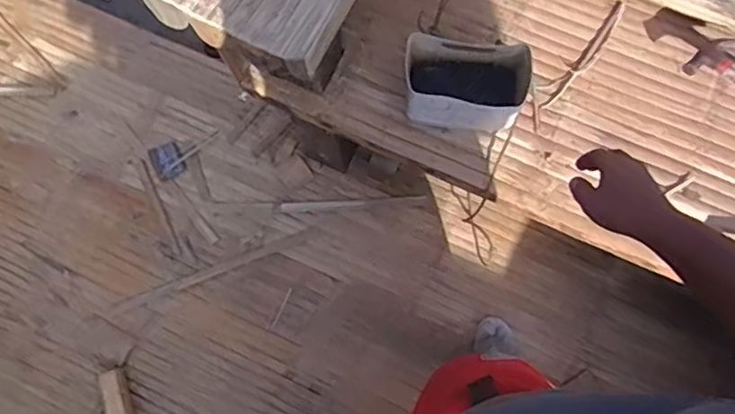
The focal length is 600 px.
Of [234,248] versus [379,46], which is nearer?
[379,46]

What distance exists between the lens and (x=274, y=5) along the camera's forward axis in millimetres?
797

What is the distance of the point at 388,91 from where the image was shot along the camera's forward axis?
1.048 m

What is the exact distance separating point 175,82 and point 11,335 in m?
0.734

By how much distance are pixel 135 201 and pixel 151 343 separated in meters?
0.354

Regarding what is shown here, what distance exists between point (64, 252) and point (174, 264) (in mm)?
280

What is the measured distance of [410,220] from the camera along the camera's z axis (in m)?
1.467

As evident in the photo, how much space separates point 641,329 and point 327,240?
2.483 feet

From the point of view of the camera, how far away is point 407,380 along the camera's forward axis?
136.5 cm

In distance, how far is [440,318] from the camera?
139.2 cm

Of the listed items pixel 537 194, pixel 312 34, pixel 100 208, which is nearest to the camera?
pixel 312 34

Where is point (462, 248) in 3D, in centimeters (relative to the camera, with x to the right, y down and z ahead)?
(22.8, 10.0, 144.1)

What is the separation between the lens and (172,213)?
1.484 meters

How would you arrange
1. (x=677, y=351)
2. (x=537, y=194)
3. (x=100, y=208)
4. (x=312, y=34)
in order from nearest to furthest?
1. (x=312, y=34)
2. (x=537, y=194)
3. (x=677, y=351)
4. (x=100, y=208)

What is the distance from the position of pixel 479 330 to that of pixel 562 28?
2.162 ft

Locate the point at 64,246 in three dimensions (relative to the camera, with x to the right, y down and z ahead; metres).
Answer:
(-0.747, 0.096, 1.477)

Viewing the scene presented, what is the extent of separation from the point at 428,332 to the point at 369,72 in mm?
636

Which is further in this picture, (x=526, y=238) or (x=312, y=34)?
(x=526, y=238)

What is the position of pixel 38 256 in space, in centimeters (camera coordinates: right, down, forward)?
(-80.8, 12.2, 147.1)

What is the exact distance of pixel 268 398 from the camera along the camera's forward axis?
4.495 feet

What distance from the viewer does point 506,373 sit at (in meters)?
0.740

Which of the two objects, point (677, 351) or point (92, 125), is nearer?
point (677, 351)

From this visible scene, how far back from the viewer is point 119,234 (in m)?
1.477
